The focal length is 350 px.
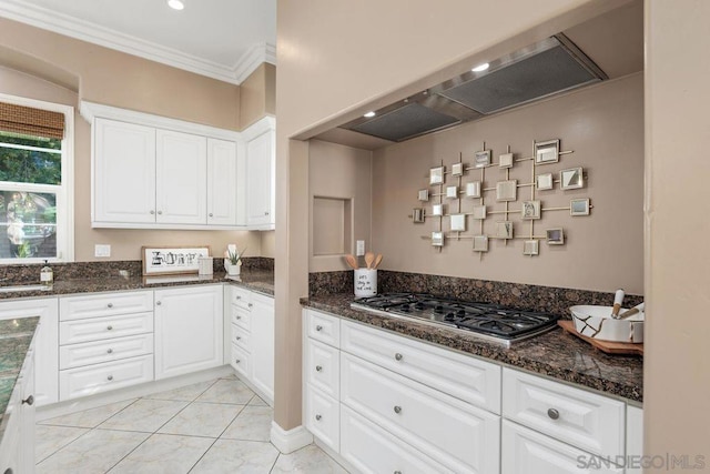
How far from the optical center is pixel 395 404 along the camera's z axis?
61.7 inches

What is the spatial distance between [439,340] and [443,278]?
0.77 m

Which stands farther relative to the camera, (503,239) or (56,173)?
(56,173)

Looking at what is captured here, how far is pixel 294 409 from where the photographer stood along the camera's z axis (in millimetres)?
2146

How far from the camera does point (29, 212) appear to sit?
3.01 metres

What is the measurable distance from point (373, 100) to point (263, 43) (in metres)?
2.07

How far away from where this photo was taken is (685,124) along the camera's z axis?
0.74m

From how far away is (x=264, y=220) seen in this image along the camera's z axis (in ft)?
10.6

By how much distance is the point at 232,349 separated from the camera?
3.21 m

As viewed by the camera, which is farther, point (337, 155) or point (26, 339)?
point (337, 155)

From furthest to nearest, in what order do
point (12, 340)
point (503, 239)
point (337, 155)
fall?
1. point (337, 155)
2. point (503, 239)
3. point (12, 340)

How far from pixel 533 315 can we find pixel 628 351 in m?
0.45

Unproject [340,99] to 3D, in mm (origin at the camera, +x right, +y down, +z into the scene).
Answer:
(-72, -664, 1696)

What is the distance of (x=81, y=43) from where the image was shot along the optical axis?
9.43 ft

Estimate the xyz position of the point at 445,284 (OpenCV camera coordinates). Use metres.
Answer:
(0.53, 0.28, 2.05)

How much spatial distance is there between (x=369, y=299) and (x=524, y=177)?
101 cm

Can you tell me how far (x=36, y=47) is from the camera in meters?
2.71

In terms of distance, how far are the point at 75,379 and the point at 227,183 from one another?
2.02 meters

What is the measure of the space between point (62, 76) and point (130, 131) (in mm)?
634

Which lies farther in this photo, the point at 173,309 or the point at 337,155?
the point at 173,309

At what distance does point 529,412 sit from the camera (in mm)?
1107

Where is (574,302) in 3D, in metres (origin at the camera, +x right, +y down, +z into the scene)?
(0.96, 0.29, 1.54)

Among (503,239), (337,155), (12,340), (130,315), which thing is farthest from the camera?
(130,315)
